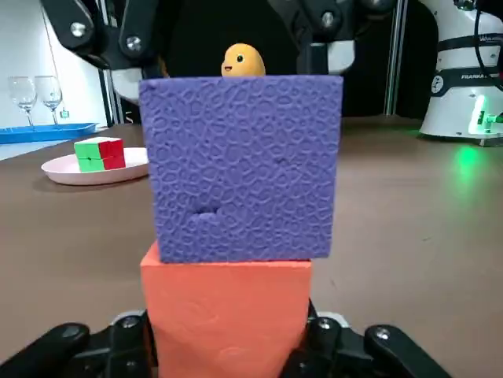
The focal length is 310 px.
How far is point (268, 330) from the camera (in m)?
0.104
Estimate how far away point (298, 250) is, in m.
0.095
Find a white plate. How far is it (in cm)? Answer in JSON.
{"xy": [55, 171], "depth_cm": 46.1}
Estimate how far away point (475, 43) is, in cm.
59.4
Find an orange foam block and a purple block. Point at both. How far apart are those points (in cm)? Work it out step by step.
Orange foam block: at (228, 319), depth ~ 10.2 cm
Purple block: at (244, 149), depth ~ 8.5 cm
Difference in the image plane ~ 5.5 cm
Depth difference = 10.2 - 8.5 = 1.7 cm
Straight-line distance = sqrt(difference in the image plane**2 + depth difference**2) = sqrt(5.5**2 + 1.7**2) = 5.8 cm
